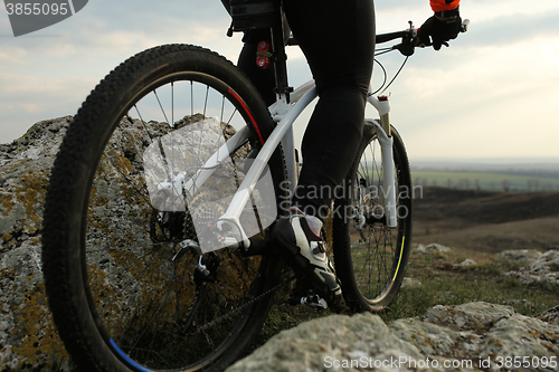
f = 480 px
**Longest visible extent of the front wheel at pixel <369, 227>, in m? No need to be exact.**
I'd say 0.7 m.

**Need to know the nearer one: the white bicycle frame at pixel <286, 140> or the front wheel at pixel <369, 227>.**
The white bicycle frame, by the look of it.

